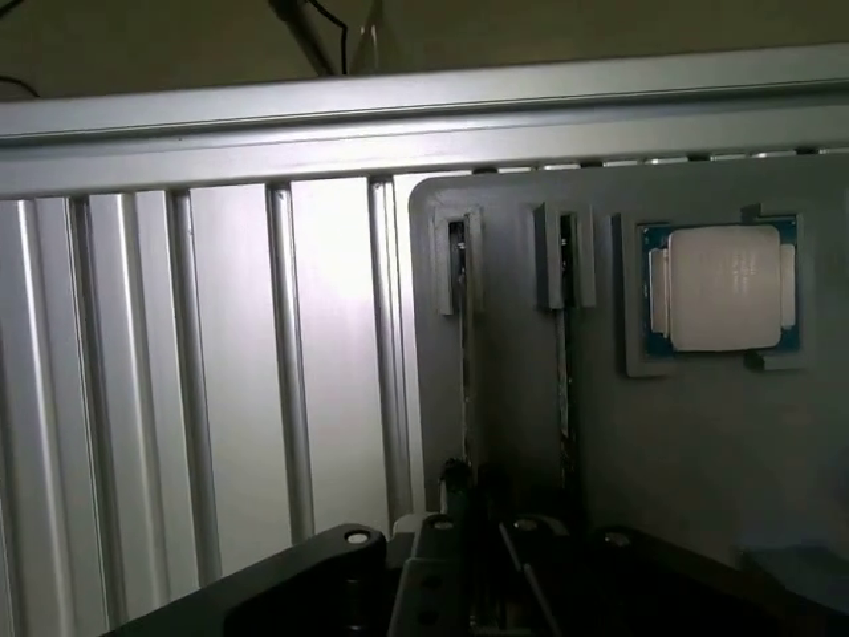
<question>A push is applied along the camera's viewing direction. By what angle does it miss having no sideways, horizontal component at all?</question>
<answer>3°</answer>
